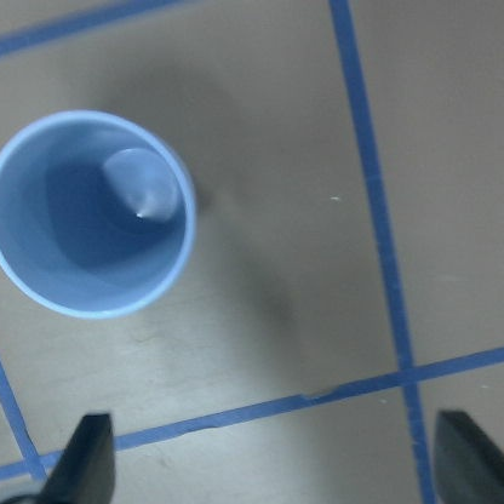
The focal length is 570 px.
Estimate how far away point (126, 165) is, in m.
0.314
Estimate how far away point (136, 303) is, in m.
0.224
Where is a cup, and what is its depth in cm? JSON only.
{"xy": [90, 205], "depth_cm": 30.8}
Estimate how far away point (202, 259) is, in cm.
32.6
